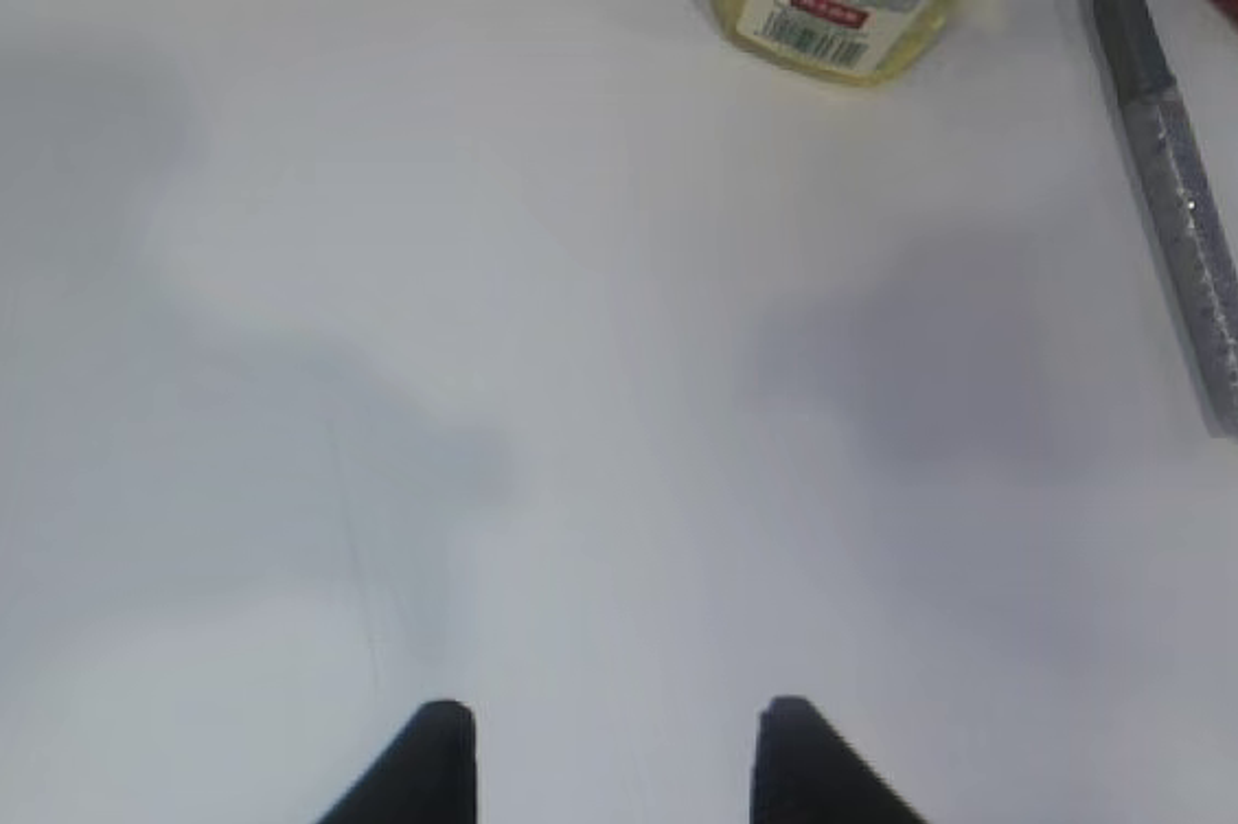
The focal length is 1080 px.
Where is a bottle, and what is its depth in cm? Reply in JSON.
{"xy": [855, 42], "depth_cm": 27.2}
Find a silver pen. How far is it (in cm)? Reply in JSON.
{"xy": [1232, 371], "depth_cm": 28.9}
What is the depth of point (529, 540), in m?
0.283
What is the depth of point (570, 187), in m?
0.289
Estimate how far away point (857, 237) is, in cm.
29.4
